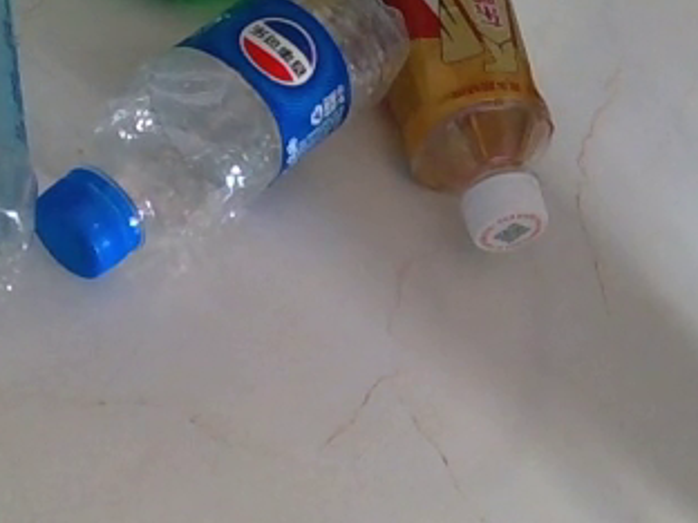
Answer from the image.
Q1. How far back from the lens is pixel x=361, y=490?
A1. About 27.9 centimetres

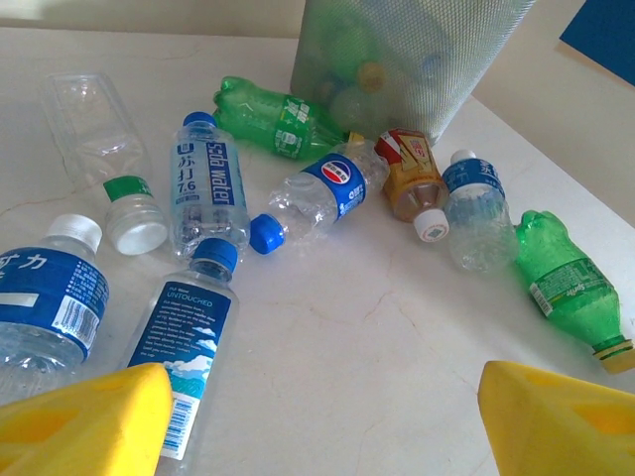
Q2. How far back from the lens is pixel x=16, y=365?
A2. About 17.6 centimetres

